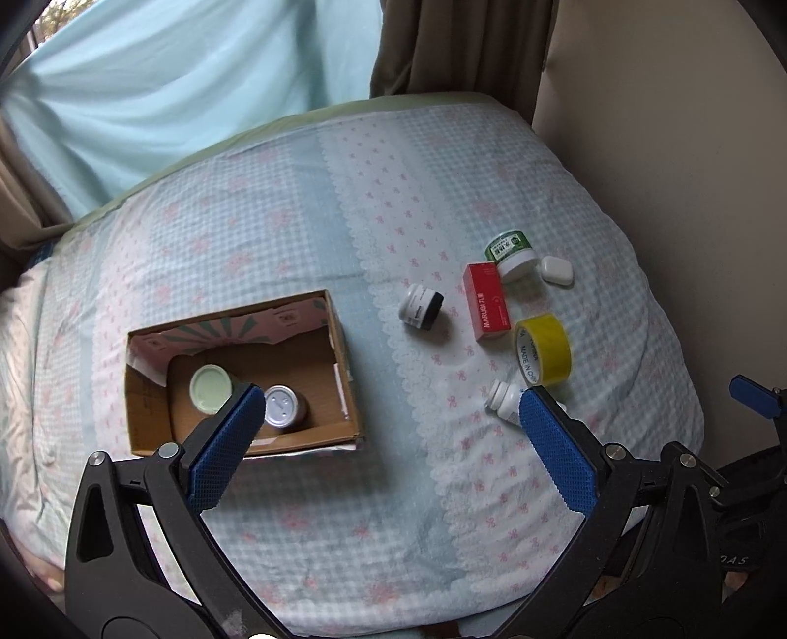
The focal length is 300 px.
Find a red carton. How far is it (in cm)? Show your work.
Location: (490, 320)
Edge pixels: (468, 303), (504, 295)
Size in pixels = √((504 - 468)² + (303 - 295)²) = 37 px
Real size ≈ 5.1 cm
Depth = focal length · real size / size in pixels = 300 · 5.1 / 37 = 41.4 cm
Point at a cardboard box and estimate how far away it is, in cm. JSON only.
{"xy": [290, 340], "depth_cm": 40.5}
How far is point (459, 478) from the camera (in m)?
0.329
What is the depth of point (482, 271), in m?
0.411
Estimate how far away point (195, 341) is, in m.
0.360
